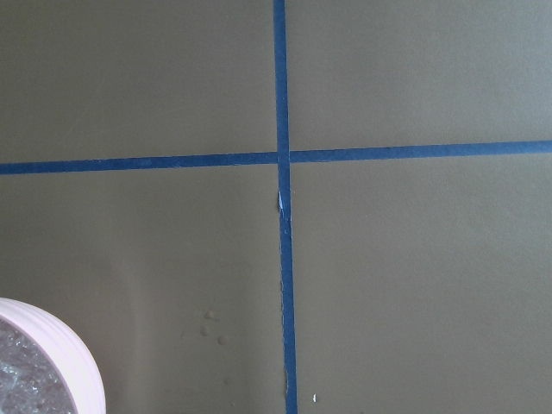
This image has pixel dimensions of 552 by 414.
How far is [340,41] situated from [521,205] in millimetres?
205

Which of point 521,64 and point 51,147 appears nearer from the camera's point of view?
point 521,64

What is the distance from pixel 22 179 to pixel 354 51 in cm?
31.3

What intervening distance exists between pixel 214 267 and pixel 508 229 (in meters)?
0.251

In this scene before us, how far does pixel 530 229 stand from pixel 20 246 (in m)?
0.441

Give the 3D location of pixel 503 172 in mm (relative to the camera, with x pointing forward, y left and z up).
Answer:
(333, -189, 28)

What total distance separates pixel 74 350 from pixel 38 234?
0.126 meters

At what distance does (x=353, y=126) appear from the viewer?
340 mm

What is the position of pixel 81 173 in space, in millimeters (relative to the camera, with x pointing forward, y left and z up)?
(352, 173, 28)

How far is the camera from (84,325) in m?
0.351

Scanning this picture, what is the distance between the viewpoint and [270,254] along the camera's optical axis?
1.127ft

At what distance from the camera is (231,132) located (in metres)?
0.345

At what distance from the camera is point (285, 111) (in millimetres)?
343

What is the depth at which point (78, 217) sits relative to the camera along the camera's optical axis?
13.88 inches

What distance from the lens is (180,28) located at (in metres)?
0.348

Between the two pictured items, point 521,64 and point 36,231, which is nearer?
point 521,64

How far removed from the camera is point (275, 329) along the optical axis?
0.343 meters

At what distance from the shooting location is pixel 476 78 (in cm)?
33.4

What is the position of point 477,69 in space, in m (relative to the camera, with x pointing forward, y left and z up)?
(0.334, -0.168, 0.115)
